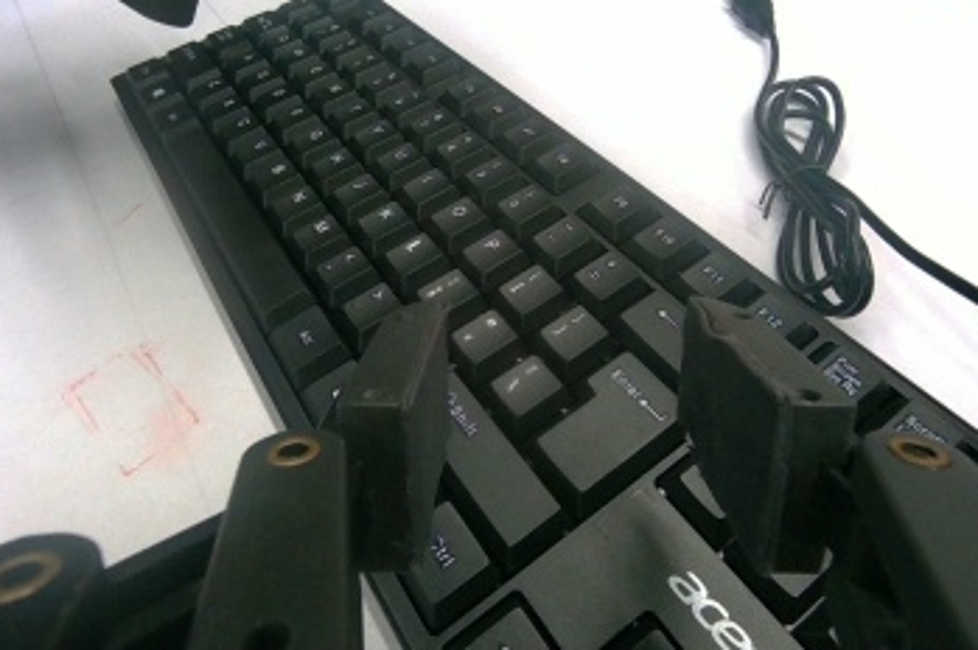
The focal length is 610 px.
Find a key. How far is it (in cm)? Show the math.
Pixel: (617, 432)
Edge pixels: (548, 480), (663, 386)
Size in the image = √((663 − 548)² + (480 − 386)²) = 149 px
Actual size ≈ 3.5 cm
Depth = focal length × actual size ÷ size in the image = 610 × 3.5 ÷ 149 = 14.3 cm
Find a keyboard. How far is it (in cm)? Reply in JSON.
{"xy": [379, 189], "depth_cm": 20.2}
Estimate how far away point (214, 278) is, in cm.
19.2
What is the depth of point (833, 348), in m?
0.149
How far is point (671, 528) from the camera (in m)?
0.130
